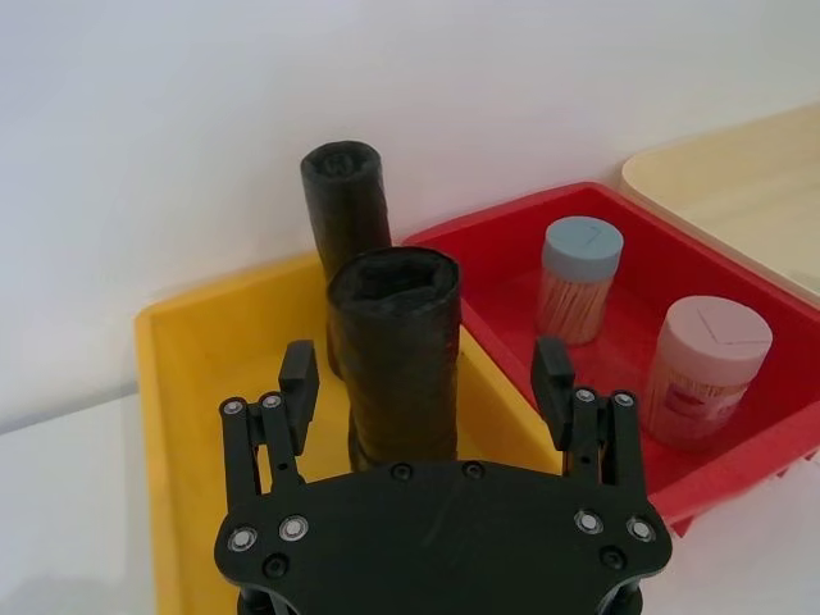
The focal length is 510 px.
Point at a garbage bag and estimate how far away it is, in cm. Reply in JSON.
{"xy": [395, 346], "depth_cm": 17.3}
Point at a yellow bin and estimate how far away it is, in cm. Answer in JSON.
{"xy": [192, 436], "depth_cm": 31.8}
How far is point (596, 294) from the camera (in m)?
0.345
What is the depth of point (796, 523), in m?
0.274
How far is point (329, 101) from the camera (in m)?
0.323
